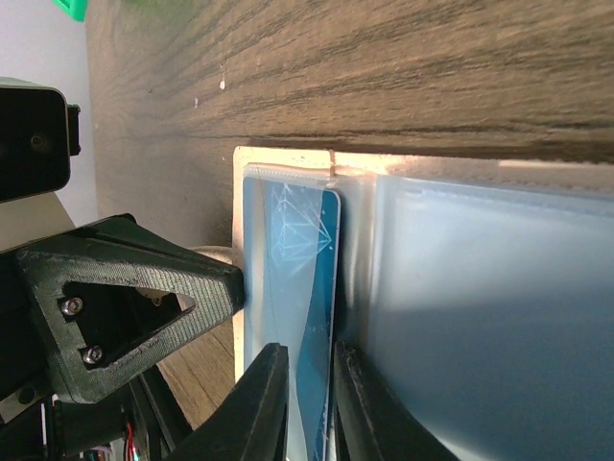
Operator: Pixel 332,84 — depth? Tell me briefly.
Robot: 9.8 centimeters from the camera.
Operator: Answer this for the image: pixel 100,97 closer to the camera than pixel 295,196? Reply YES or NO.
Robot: NO
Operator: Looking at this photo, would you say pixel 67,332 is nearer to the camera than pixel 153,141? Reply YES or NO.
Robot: YES
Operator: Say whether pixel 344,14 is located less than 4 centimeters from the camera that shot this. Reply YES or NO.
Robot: NO
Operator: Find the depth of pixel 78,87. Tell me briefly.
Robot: That's 56.7 centimeters.
